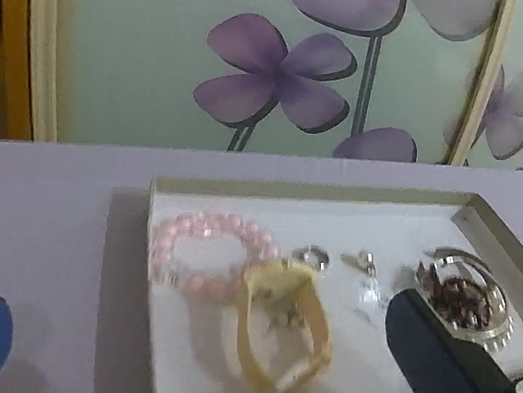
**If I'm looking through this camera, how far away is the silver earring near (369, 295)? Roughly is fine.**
~28 cm.

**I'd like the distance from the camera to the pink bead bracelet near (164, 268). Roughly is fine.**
~28 cm.

